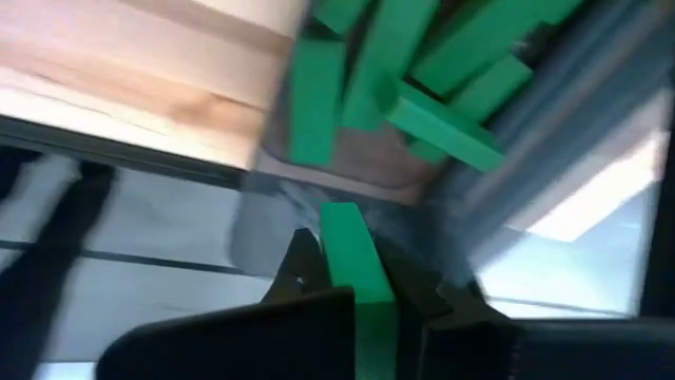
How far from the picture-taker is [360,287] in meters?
0.08

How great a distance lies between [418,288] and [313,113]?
12.0 centimetres

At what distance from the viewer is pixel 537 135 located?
210 millimetres

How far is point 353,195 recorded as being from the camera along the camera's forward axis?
25.0 centimetres

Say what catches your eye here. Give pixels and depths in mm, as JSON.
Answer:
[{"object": "green block", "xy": [348, 253], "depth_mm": 90}]

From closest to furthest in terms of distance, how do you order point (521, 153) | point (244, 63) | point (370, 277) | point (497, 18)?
point (370, 277)
point (497, 18)
point (244, 63)
point (521, 153)

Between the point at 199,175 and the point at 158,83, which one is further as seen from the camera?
the point at 199,175

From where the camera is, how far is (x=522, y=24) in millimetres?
152

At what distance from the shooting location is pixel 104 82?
0.18 metres

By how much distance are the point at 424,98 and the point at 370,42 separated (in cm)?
3.9

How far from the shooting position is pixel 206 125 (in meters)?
0.20

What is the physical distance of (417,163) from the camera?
232mm

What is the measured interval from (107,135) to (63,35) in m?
0.06

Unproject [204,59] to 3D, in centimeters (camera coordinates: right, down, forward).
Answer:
(-7.2, -6.7, 17.4)

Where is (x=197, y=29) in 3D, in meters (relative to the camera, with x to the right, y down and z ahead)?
(-0.070, -0.077, 0.163)

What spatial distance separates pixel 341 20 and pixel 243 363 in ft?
0.42

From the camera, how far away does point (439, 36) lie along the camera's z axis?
157mm
